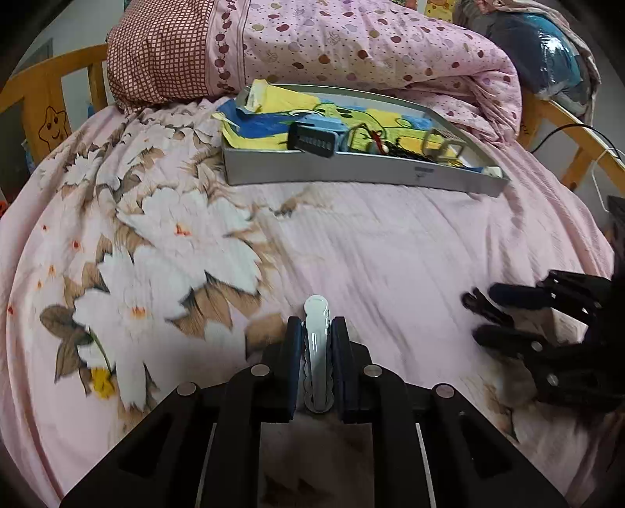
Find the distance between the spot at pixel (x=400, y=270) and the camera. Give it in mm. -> It's roughly 149 millimetres from the lens.
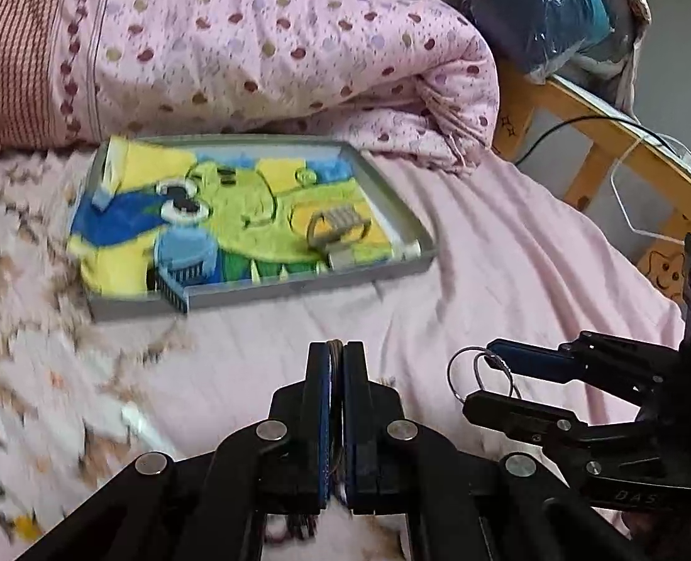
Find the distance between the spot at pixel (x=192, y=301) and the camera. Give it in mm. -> It's roughly 292 millimetres from the lens.
